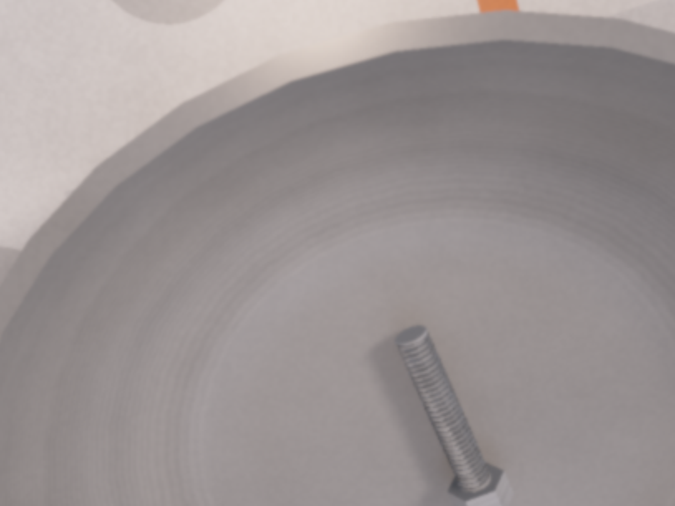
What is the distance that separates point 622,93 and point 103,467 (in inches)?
3.38

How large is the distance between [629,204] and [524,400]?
0.033 metres

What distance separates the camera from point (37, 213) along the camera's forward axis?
0.138 metres

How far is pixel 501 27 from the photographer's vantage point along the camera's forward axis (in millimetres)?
103

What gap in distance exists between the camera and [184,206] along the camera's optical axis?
122mm

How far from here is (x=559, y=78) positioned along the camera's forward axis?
0.114 metres

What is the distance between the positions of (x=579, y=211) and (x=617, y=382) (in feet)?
0.094

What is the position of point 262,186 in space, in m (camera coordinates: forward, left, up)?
(0.126, 0.010, 0.008)

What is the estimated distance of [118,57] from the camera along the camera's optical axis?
0.131 metres

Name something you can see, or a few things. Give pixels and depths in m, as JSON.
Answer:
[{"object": "bolt", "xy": [455, 435], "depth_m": 0.142}, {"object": "bowl", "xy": [369, 216], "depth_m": 0.135}]

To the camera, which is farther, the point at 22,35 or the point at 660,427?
the point at 660,427

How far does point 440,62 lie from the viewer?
109mm

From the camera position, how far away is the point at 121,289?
12.7 centimetres

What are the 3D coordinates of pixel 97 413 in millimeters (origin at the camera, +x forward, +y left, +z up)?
(136, 33, -22)

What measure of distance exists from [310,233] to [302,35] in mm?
26

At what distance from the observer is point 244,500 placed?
0.151m
